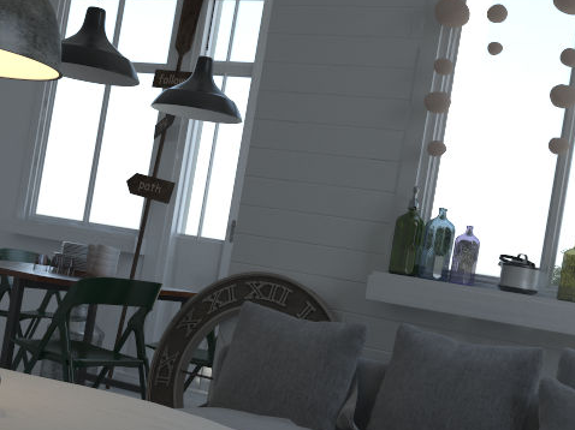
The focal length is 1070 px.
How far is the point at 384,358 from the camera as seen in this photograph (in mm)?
4957

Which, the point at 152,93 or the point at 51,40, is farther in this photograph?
the point at 152,93

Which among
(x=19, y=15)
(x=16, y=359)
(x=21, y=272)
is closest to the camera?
(x=19, y=15)

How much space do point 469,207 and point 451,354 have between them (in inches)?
34.6

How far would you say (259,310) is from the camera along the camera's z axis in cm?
473

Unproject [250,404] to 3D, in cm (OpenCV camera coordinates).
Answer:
(-15, 80, 446)

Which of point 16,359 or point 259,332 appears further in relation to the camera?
point 16,359

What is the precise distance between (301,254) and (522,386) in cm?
147

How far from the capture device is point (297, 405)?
4.36m

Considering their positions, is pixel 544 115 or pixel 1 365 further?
pixel 1 365

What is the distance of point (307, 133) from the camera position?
5312 mm

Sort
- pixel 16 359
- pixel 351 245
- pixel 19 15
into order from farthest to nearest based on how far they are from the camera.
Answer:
pixel 16 359 > pixel 351 245 > pixel 19 15

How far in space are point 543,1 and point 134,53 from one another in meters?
4.85

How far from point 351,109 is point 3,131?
5.26m

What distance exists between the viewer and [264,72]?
548cm

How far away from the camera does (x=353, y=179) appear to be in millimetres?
5156

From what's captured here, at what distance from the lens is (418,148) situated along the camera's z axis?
500 centimetres

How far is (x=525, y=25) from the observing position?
4.90 m

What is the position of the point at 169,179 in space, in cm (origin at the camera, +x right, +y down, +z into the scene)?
(-96, -28, 861)

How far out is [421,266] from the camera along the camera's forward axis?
10.1 m

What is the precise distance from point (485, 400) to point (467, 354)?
9.2 inches

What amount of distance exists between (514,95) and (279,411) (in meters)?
1.79

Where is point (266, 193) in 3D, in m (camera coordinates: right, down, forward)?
(-0.11, -0.11, 5.39)
